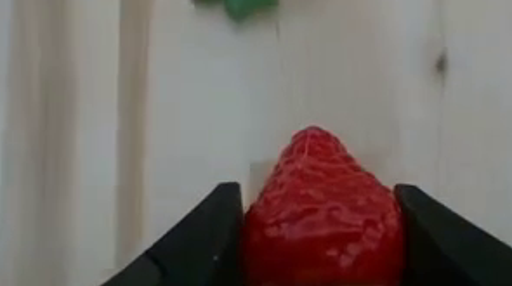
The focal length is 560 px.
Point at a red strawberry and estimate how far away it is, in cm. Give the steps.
Location: (323, 241)
Edges: (247, 215), (401, 215)
Size in pixels = 401 - 247 = 154 px
Actual size ≈ 2.6 cm
Depth = focal length · actual size / size in pixels = 560 · 2.6 / 154 = 9.5 cm
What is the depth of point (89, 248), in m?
0.17
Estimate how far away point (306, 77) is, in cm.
16.7
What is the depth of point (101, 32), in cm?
18.7
